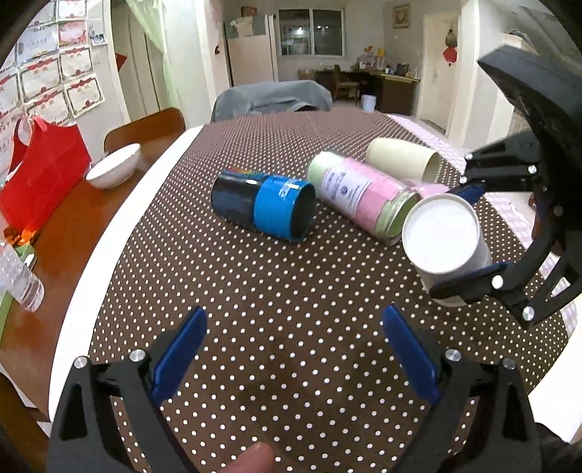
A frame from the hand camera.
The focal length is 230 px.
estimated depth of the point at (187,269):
9.2 inches
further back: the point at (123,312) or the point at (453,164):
the point at (453,164)
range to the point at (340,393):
5.4 inches
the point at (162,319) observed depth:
7.5 inches
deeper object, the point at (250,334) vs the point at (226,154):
the point at (226,154)
